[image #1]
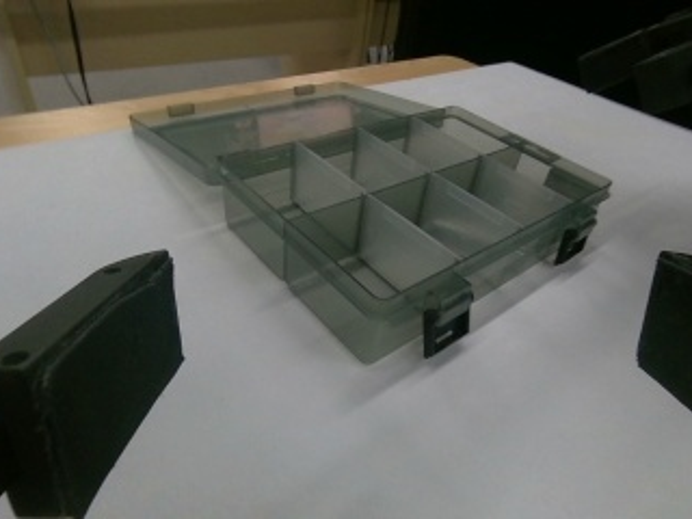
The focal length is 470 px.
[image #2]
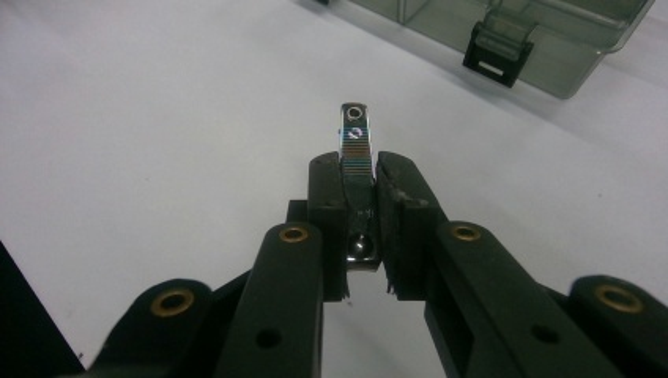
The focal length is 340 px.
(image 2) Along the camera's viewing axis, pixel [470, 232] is 0.075 meters out.
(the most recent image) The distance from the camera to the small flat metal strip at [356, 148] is 0.105 meters.
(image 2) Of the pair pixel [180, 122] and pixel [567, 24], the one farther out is pixel [180, 122].
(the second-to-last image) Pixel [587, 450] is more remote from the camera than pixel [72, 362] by 0.122 meters.
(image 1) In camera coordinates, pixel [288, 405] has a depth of 0.188 meters.
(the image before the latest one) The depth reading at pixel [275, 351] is 0.208 meters.
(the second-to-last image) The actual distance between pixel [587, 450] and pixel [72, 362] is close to 0.191 meters.
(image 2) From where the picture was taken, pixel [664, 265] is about 0.126 meters away.
